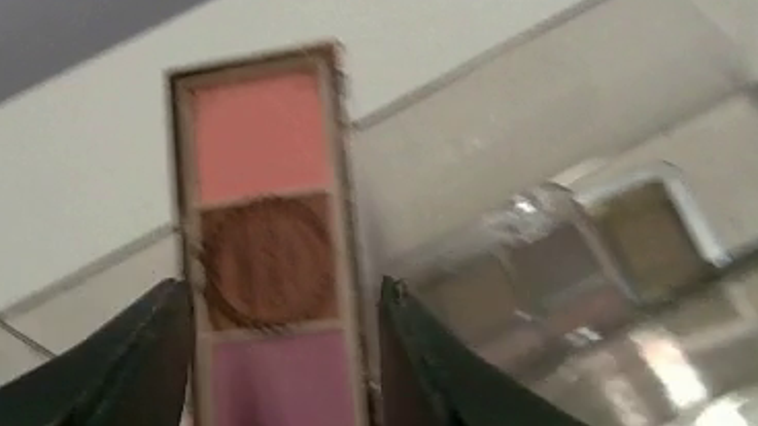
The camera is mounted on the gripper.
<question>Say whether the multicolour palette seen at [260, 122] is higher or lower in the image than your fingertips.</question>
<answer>higher</answer>
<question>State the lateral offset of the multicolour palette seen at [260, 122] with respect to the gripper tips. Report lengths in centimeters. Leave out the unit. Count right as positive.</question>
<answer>-0.8</answer>
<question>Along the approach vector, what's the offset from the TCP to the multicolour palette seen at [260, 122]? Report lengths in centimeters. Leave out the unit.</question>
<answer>6.3</answer>
